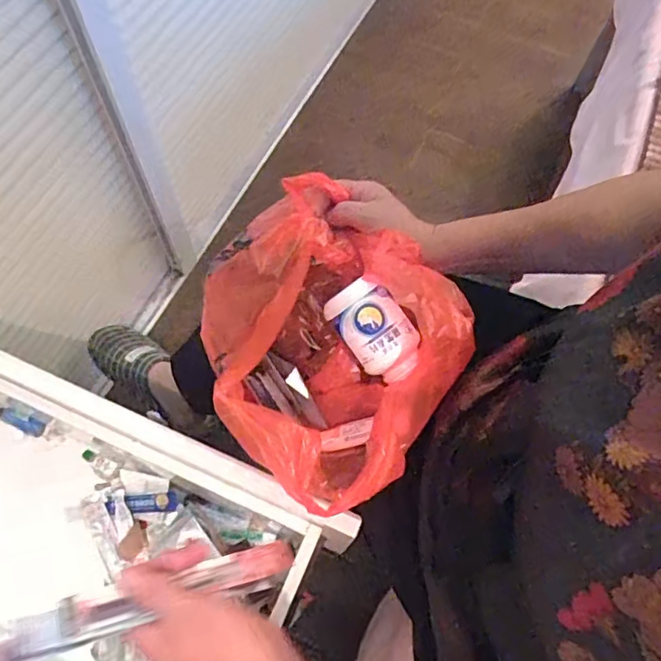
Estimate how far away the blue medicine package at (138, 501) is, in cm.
63.2
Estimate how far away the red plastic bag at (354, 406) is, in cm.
48.6
